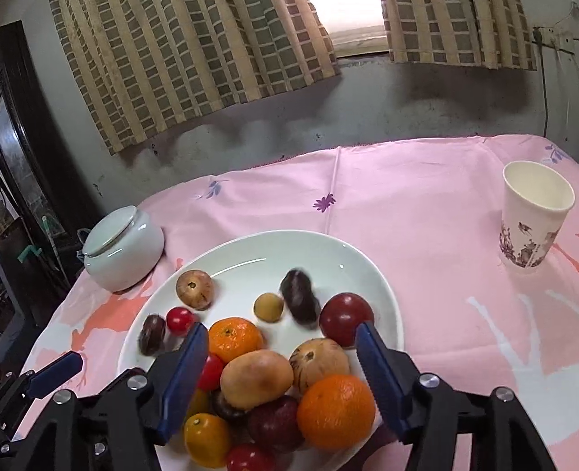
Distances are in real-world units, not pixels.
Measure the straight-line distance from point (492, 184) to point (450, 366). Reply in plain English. Close to 24.0 centimeters.
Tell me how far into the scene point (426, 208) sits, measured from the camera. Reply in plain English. Estimated at 28.7 centimeters.
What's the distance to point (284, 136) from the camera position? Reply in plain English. It's roughly 90.6 centimeters from the lens.
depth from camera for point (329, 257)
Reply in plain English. I'd estimate 25.4 centimeters.
